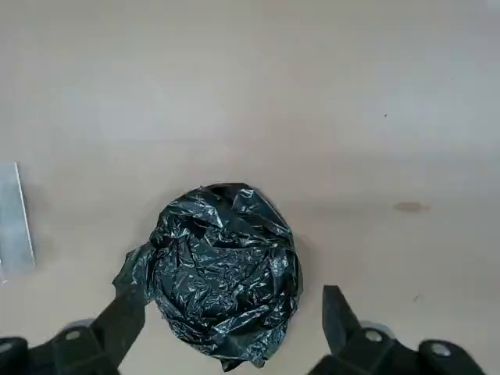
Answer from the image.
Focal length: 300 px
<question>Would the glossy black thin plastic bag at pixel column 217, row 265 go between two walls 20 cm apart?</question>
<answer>No</answer>
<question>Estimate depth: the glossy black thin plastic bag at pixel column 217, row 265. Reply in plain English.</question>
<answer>Seen from the camera, the glossy black thin plastic bag at pixel column 217, row 265 lies at a depth of 25.0 in.</answer>
